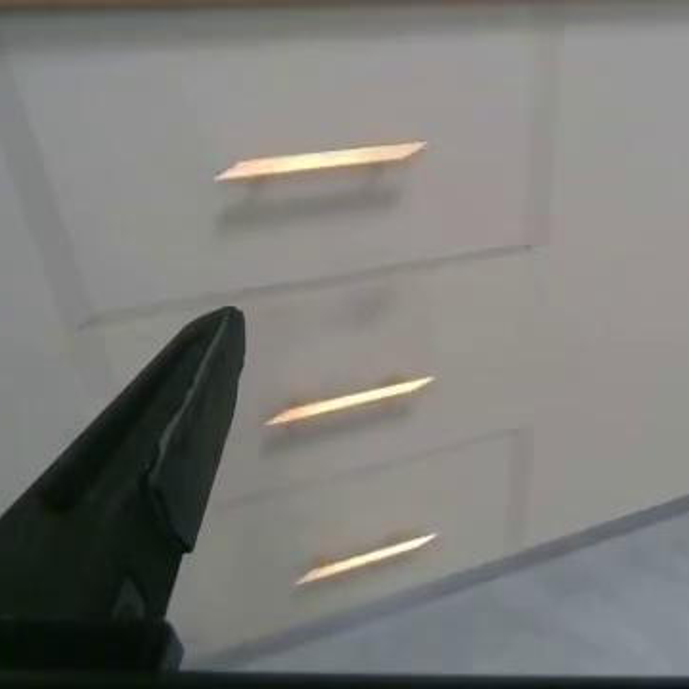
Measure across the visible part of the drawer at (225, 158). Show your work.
True size ≈ 37.5 cm
Edge pixels: (45, 164), (527, 150)
Size in pixels = √((527 - 45)² + (164 - 150)²) = 482 px
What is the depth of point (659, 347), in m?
0.767
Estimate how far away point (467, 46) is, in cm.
49.0
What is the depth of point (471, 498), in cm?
78.0
